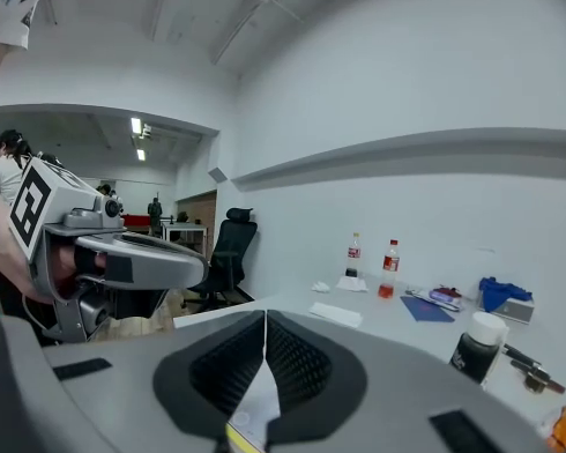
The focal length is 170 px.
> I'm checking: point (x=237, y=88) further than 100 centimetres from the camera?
yep
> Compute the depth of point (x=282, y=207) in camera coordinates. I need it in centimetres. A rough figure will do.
Its depth is about 162 centimetres.
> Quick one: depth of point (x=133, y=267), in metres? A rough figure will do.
Somewhere near 0.09 metres.
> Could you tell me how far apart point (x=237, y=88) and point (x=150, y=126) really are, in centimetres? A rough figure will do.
Close to 223 centimetres.
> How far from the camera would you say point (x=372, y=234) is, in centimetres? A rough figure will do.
It's roughly 100 centimetres from the lens.
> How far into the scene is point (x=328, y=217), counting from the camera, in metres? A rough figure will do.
Its depth is about 1.24 metres.
